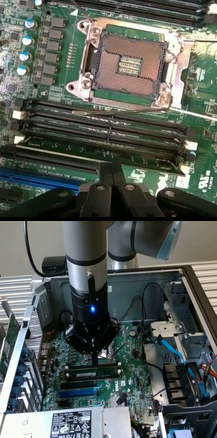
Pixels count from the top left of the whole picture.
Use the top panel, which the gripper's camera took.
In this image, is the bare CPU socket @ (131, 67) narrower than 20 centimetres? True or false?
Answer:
True
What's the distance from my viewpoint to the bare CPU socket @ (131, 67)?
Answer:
About 20.5 centimetres
